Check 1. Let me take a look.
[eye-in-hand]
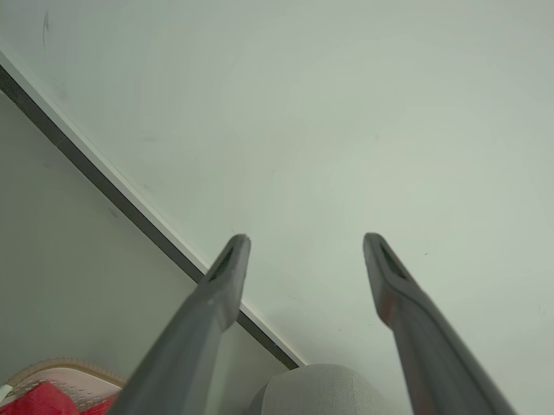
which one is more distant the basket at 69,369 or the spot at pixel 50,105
the spot at pixel 50,105
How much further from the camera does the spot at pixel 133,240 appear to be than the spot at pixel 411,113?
15.3cm
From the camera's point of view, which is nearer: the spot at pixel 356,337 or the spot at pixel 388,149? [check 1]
the spot at pixel 388,149
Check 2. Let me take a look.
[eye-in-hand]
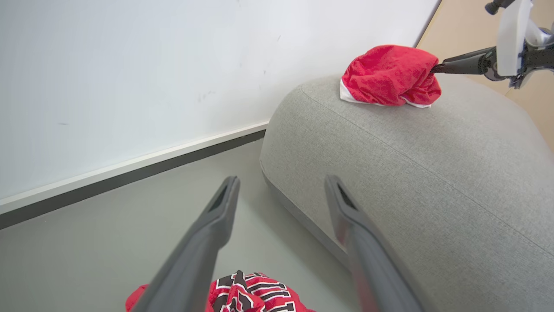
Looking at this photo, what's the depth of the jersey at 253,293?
26.5cm
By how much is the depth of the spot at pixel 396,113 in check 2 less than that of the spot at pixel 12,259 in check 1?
11.7cm
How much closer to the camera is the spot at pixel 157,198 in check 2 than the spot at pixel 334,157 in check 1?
9.0cm
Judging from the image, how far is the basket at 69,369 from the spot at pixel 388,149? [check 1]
65.1cm
